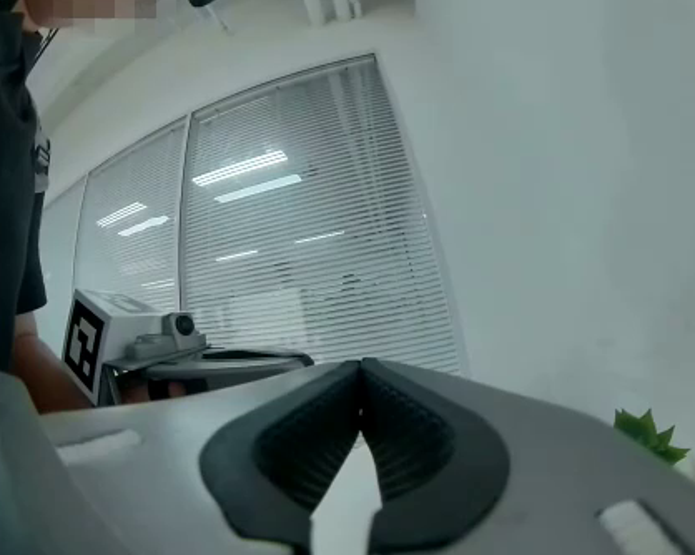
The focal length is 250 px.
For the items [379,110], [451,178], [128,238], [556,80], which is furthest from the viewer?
[128,238]

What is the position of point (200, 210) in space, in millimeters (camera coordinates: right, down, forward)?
(-734, -310, 1118)

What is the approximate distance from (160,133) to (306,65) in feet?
3.476

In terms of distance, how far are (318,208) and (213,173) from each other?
2.049ft

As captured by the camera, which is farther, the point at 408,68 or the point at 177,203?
the point at 177,203

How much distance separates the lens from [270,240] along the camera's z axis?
1.037m

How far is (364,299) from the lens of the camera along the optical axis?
0.951m

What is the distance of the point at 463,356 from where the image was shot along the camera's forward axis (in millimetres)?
841

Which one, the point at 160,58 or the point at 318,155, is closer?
the point at 318,155

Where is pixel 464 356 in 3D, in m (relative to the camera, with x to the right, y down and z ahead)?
(0.406, 0.289, 0.837)

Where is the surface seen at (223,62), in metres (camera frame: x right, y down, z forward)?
(-0.854, -1.379, 1.193)

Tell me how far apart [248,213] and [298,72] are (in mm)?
827

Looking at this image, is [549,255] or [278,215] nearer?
[549,255]

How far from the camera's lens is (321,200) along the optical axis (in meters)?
1.009

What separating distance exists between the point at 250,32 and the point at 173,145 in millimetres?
972

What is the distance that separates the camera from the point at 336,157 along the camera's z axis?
1013 millimetres

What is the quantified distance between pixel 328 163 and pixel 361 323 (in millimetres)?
684

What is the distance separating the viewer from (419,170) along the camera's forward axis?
0.919 m

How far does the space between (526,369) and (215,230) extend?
1.368 metres

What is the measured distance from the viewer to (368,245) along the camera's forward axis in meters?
0.961

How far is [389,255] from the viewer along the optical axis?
0.942m

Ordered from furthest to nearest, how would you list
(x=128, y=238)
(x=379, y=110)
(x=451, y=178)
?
(x=128, y=238) > (x=379, y=110) > (x=451, y=178)

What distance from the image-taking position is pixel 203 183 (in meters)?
1.133
